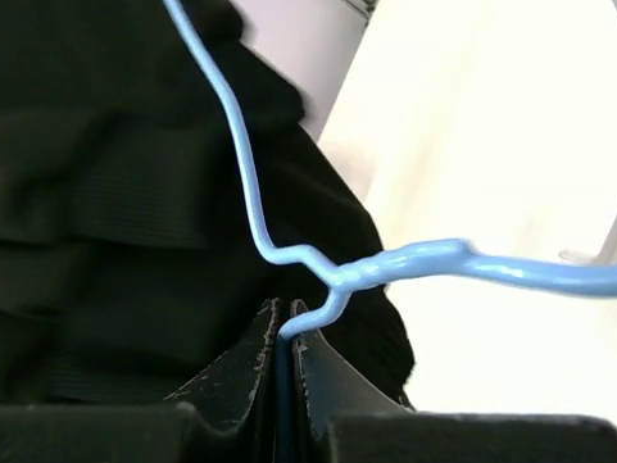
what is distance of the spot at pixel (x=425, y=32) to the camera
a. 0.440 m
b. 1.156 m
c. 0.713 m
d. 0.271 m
c
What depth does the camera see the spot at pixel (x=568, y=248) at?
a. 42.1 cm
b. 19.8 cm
a
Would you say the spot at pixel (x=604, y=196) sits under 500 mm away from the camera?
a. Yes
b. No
a
